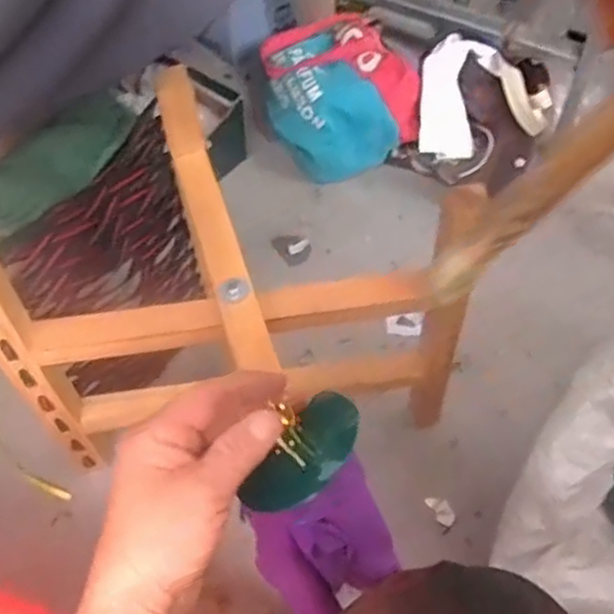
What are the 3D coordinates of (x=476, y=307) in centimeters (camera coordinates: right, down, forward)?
(20.5, 0.1, 84.9)

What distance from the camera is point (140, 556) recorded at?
30.3 centimetres

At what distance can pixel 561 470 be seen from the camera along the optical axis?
1.677 ft

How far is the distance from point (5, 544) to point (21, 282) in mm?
319

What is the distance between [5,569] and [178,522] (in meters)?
0.50

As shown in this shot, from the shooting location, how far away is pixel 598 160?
234mm

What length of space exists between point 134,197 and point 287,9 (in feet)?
1.97

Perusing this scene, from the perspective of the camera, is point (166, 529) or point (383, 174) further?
point (383, 174)

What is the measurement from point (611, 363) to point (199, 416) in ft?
1.08

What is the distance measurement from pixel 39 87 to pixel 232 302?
232 mm

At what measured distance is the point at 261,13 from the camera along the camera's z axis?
3.577ft

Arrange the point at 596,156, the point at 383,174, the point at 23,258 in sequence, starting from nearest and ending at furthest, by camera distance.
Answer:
the point at 596,156, the point at 23,258, the point at 383,174

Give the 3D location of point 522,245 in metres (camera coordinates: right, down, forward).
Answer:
(0.258, -0.073, 0.841)

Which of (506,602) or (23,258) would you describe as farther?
(23,258)

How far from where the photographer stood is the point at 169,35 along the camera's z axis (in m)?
0.69

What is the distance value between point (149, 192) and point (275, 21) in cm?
57.5

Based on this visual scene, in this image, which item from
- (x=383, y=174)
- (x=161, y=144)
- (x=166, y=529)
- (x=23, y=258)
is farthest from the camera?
(x=383, y=174)

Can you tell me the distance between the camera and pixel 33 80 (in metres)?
0.56

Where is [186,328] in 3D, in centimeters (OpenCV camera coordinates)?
(-10.2, 1.9, 59.7)

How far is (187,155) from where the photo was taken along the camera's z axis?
0.62 metres

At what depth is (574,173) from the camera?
243 millimetres

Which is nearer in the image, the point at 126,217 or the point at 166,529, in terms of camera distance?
the point at 166,529

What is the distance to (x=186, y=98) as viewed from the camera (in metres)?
0.60
